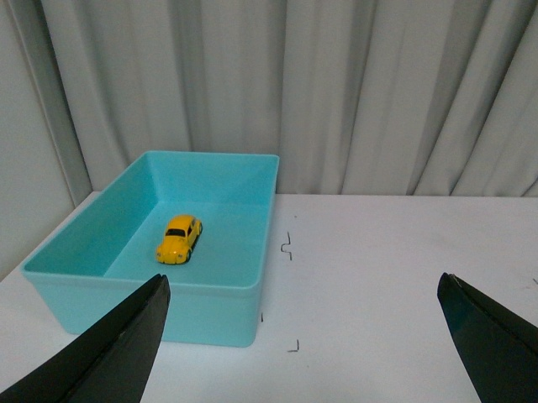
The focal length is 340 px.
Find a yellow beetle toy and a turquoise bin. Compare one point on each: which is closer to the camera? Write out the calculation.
Yellow beetle toy: pixel (179, 238), depth ≈ 47.1 cm
Turquoise bin: pixel (243, 295), depth ≈ 31.4 cm
Compare the depths: 31.4 < 47.1
Answer: turquoise bin
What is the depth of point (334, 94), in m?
0.543
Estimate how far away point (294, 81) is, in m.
0.529
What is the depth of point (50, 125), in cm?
54.1
